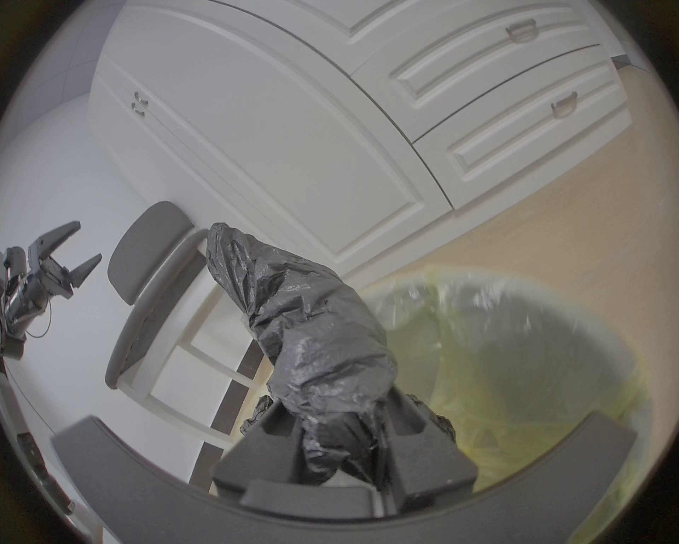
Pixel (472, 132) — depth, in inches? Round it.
Pixel (472, 132) sits about 10 in away.
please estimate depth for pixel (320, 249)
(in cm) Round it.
54 cm or so.
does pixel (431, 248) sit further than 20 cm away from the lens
Yep.
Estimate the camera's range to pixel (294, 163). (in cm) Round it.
It's 38 cm away.
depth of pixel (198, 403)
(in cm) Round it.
Estimated at 56 cm.
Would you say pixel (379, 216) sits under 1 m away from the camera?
Yep.
